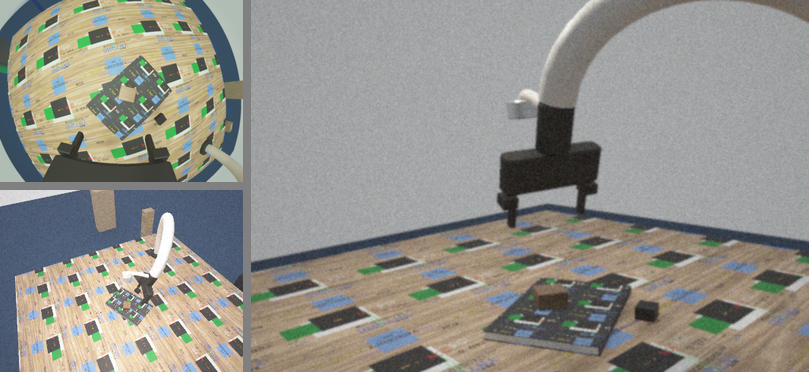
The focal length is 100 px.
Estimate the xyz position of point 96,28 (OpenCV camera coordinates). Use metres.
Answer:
(-0.086, -0.214, 0.268)

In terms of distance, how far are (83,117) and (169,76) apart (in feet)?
0.980

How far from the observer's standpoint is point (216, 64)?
303 mm

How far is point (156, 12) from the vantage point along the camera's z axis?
285mm

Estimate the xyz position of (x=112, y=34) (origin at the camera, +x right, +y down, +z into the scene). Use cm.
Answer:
(-2.9, -18.1, 27.1)

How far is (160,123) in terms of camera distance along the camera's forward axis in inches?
10.09

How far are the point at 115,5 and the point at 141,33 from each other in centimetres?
17.7

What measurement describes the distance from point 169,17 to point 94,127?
1.719 feet

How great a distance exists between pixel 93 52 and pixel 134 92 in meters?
0.174

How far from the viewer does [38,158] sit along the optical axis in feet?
0.775

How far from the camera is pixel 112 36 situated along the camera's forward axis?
0.271 m

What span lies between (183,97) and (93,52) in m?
0.335

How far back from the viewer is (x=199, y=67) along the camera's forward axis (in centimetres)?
29.1

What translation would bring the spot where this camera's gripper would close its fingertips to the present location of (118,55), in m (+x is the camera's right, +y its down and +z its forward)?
(0.003, -0.169, 0.152)

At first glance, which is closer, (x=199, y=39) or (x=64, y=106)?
(x=64, y=106)

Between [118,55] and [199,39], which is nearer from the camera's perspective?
[118,55]

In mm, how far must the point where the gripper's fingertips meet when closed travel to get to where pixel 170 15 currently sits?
489

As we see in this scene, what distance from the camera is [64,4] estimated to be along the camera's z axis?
0.853 ft

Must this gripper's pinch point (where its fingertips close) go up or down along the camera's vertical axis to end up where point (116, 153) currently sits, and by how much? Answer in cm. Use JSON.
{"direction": "down", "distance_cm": 14.0}

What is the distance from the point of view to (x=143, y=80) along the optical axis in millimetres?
262

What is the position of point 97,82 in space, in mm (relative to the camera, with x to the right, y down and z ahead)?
(-68, -25, 265)

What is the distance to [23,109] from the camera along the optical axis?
24.0 cm

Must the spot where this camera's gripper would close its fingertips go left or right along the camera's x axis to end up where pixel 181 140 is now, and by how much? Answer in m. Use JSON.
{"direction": "right", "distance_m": 0.237}

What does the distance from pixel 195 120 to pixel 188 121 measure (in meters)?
0.041
